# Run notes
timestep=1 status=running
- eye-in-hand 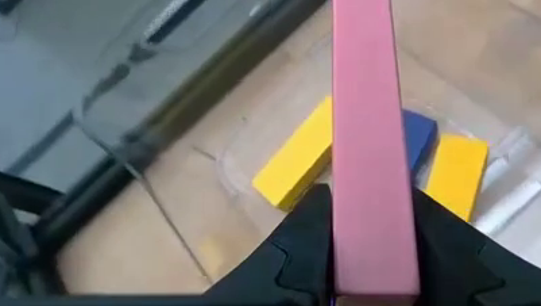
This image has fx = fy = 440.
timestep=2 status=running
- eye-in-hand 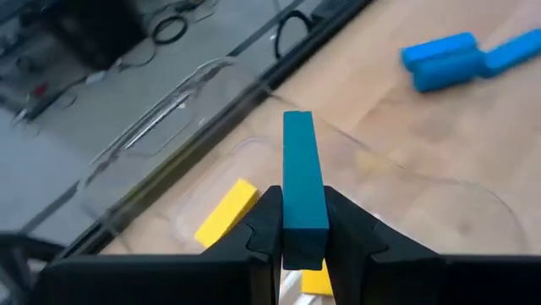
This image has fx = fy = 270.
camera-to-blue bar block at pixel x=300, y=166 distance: 0.104 meters
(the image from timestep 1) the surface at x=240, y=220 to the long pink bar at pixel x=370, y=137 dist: 0.208 meters
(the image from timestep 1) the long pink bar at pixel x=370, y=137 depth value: 0.079 meters
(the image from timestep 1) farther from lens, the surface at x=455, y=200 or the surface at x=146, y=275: the surface at x=146, y=275
